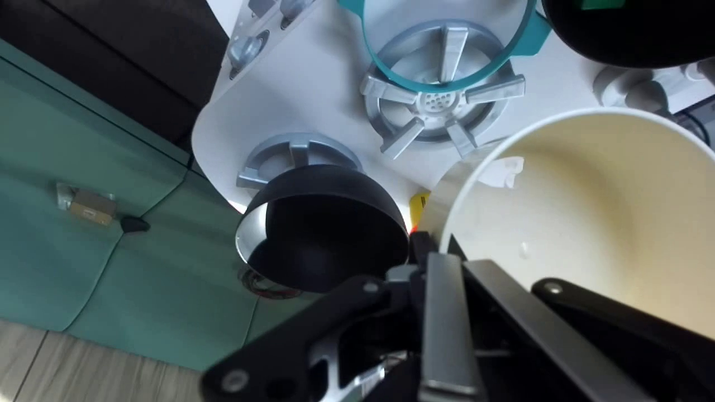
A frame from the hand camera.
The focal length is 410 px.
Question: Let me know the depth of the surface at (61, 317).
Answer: 159.7 cm.

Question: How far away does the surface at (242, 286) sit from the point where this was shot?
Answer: Maybe 219.6 cm.

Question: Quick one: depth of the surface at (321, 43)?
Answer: 33.5 cm.

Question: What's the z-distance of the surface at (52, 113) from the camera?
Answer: It's about 133.0 cm away.

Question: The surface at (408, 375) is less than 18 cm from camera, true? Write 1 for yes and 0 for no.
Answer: 1

